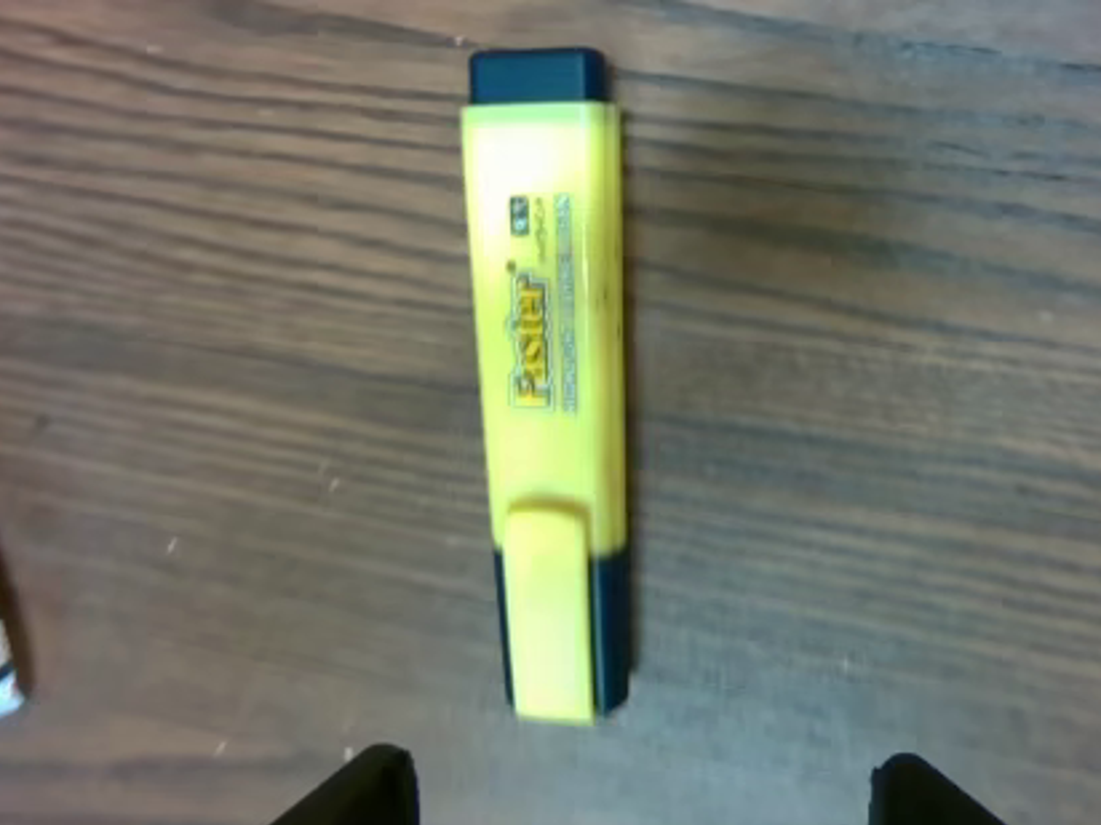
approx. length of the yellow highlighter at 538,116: 0.116 m.
